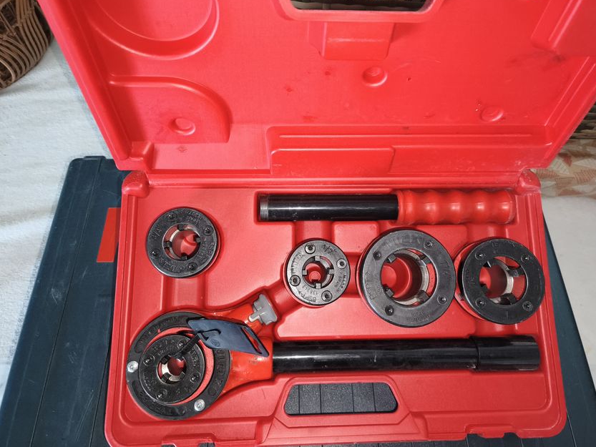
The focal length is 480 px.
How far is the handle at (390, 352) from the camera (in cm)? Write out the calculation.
Edges: (272, 361), (540, 352)
Actual size ~ 22.7 cm
Size in the image = sqrt((540 - 272)**2 + (361 - 352)**2) = 268 px
Distance from the camera = focal length * actual size / size in the image = 480 * 22.7 / 268 = 40.7 cm
